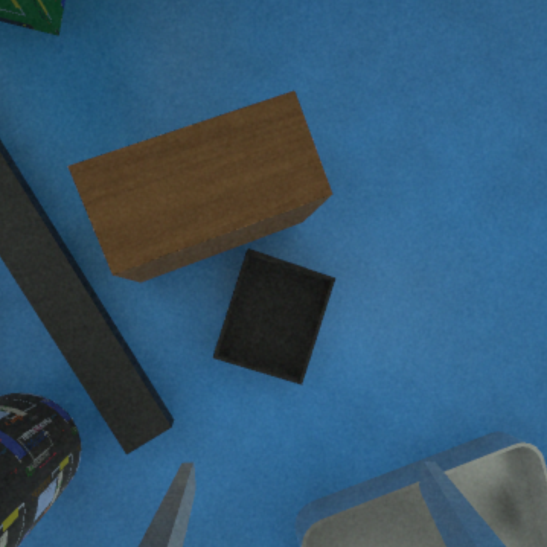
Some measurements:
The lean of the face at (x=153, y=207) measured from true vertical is 90°.
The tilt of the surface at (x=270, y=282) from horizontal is 0°.
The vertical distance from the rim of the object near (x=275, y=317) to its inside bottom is 1.2 cm.
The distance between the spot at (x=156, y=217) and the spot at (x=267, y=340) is 10.5 cm.
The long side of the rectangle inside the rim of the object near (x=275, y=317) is 6.2 cm.
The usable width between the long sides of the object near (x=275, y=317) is 5.0 cm.
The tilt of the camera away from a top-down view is 9°.
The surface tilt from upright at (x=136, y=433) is 90°.
